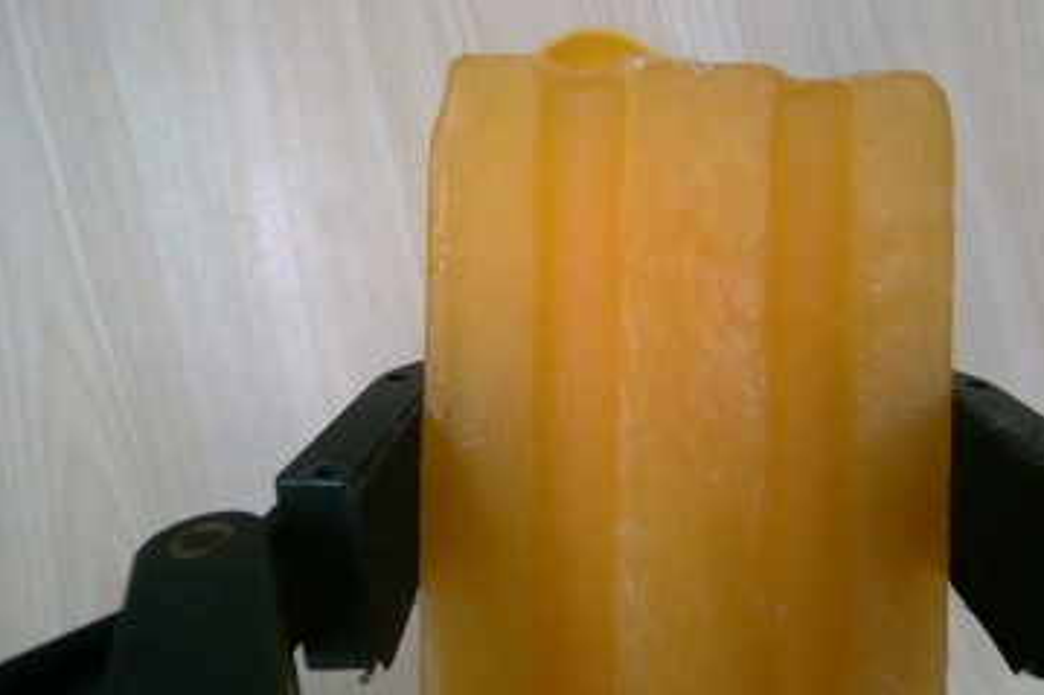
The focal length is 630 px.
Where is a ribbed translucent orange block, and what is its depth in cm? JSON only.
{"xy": [690, 362], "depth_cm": 7.6}
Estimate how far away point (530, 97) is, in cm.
7.8
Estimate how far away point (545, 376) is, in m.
0.08
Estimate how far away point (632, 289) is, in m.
0.08
